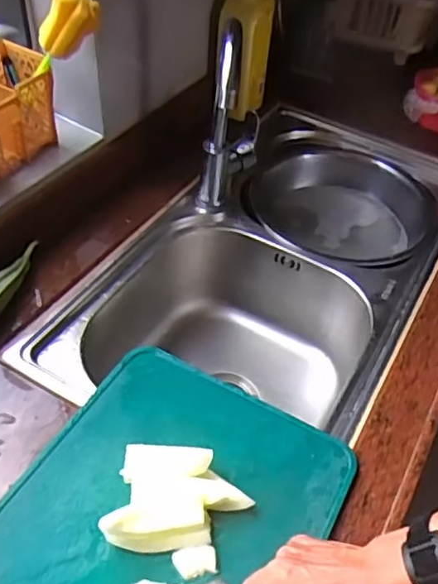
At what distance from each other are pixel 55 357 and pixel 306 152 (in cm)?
62.8

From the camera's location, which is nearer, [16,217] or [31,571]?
[31,571]

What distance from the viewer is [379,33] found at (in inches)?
50.63

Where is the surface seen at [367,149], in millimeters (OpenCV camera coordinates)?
(285, -274, 1118)

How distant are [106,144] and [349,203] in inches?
18.81

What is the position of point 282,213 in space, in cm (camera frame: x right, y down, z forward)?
(12.3, -14.9, 112.2)

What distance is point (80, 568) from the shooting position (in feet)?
1.864

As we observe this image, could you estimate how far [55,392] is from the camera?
0.716 m

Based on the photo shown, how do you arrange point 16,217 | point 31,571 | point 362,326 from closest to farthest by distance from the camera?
point 31,571, point 16,217, point 362,326

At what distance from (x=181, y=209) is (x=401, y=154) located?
444 millimetres

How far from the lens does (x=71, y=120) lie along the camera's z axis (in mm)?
908

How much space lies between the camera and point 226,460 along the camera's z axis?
644 mm

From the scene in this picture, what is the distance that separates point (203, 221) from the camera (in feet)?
3.127

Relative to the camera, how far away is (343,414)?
719 millimetres

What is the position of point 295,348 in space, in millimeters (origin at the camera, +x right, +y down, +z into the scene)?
(132, 97, 1018)

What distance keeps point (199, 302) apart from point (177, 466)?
1.523 feet

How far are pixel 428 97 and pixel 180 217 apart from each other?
21.76 inches

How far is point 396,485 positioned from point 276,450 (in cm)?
13.4

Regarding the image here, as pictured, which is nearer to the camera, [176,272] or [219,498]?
[219,498]

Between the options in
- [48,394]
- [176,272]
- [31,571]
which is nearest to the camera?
[31,571]

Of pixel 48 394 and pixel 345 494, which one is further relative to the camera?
pixel 48 394

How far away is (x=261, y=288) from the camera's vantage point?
1.011 m

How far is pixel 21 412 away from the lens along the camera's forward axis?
2.221 ft
